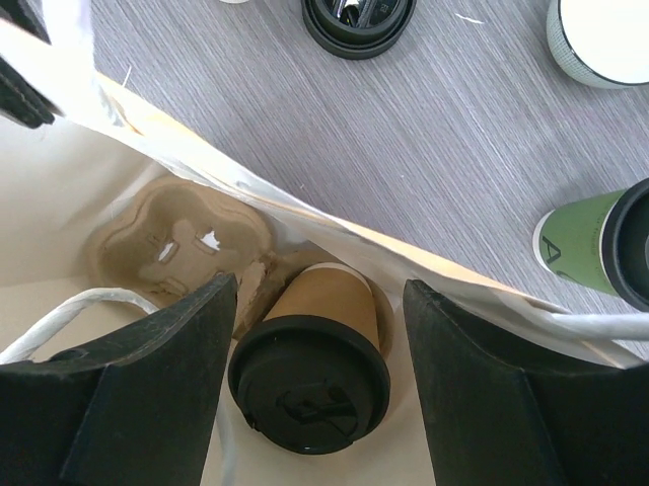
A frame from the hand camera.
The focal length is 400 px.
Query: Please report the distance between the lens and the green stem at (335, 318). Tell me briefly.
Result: This image doesn't seem to have a green stem in it.
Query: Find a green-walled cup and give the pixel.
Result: (582, 243)
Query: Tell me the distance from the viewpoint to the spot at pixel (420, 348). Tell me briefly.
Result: Roughly 12.5 centimeters.
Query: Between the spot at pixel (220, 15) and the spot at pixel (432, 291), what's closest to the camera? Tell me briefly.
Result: Should be the spot at pixel (432, 291).
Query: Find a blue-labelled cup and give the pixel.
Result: I can't answer that: there isn't a blue-labelled cup in the photo.
